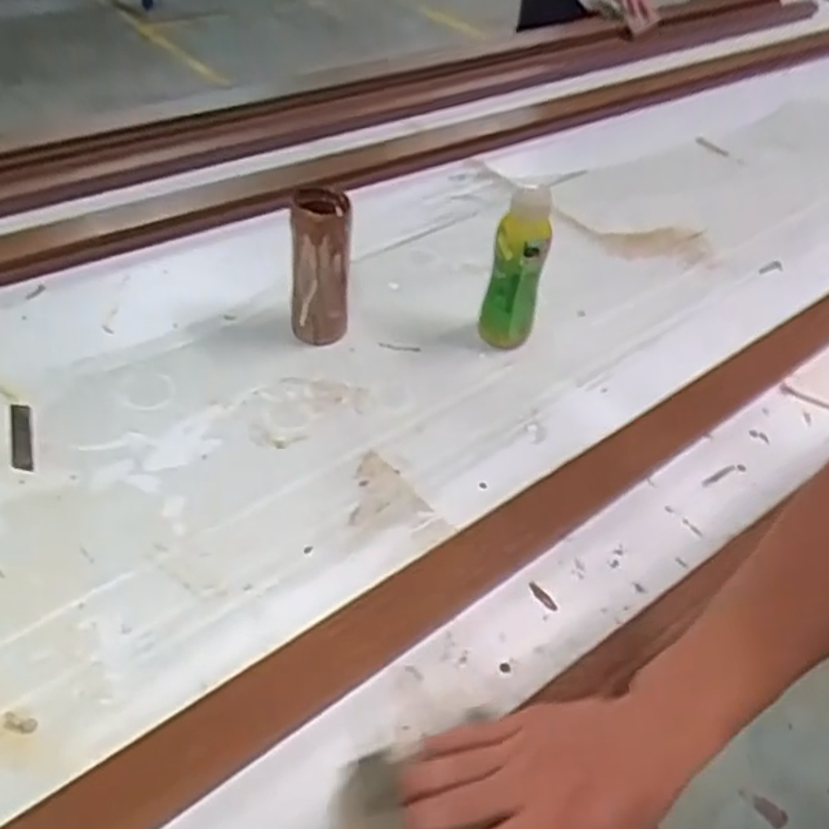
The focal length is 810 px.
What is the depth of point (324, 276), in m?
0.815
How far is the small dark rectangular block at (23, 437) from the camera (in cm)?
73.0
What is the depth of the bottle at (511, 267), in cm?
86.0
